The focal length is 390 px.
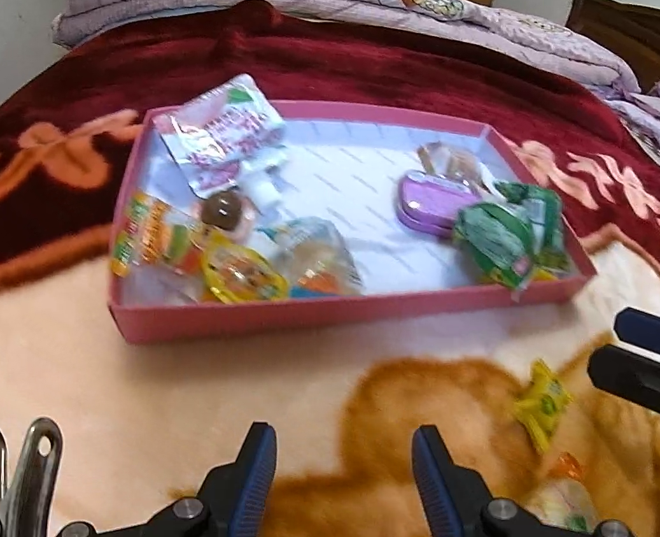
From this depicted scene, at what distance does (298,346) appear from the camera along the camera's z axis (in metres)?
0.182

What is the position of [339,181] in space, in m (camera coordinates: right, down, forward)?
(0.006, -0.060, 0.265)

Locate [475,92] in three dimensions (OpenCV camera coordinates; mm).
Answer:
(222, -286, 542)

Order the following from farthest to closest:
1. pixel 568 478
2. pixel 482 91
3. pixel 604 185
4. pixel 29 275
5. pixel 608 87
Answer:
pixel 608 87 > pixel 482 91 > pixel 604 185 > pixel 29 275 > pixel 568 478

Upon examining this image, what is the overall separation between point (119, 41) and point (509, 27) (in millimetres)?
1111

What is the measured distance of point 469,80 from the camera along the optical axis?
584mm

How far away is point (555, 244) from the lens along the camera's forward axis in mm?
235

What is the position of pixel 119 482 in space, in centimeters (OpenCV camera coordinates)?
(-8.8, 8.4, 12.6)

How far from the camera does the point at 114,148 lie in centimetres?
25.8

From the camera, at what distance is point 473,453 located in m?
0.159

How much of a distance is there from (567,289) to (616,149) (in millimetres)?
577

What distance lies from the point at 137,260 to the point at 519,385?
0.666 feet

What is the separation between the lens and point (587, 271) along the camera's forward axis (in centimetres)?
22.3

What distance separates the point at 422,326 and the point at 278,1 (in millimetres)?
978

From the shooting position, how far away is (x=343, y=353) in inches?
7.24

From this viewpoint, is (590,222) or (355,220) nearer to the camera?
(355,220)

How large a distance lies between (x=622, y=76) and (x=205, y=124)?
1.590 m

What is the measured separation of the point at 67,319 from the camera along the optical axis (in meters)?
0.168

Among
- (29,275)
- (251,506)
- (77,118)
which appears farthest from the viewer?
(77,118)

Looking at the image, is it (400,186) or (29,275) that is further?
(400,186)

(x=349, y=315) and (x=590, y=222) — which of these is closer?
(x=349, y=315)

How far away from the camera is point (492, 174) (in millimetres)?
317

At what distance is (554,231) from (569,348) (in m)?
0.078
